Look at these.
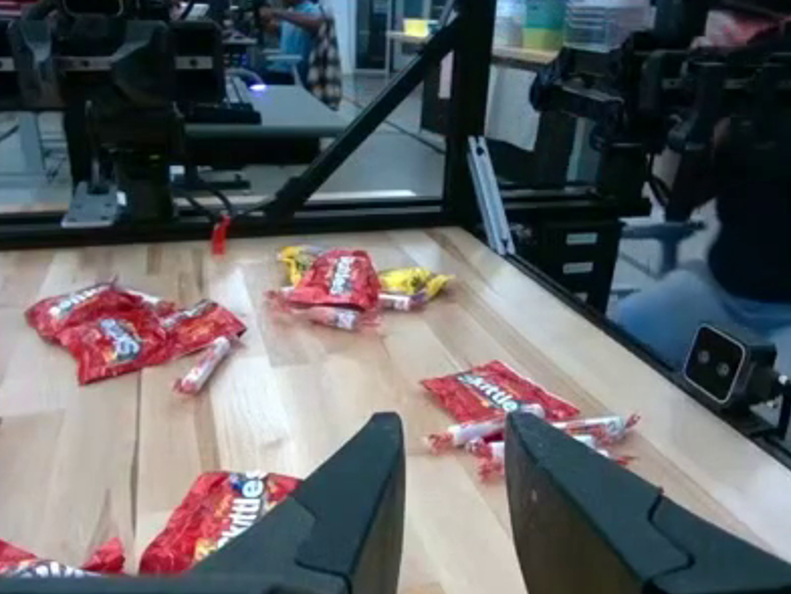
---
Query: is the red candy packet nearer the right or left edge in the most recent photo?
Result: Left
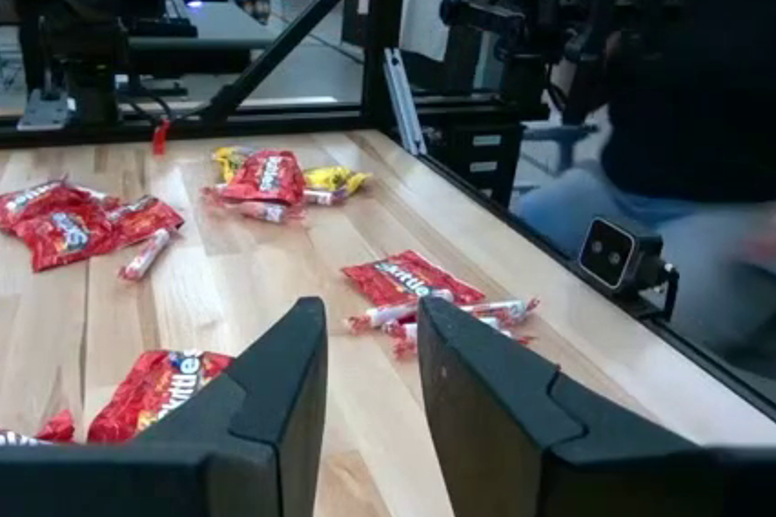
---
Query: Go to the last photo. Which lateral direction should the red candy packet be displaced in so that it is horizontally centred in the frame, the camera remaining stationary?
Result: Right
